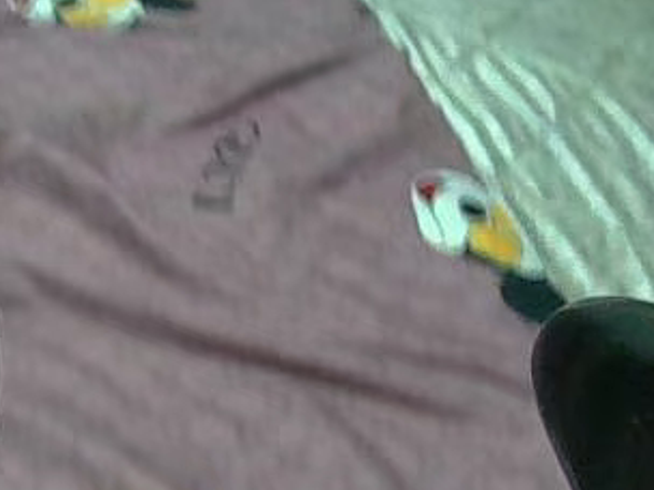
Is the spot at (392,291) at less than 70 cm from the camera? yes
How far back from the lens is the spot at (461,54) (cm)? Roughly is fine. 74
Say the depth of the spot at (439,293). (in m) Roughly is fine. 0.47
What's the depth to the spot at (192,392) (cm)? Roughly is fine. 38
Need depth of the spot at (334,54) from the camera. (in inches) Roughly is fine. 25
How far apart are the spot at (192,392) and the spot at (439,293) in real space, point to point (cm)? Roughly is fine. 15
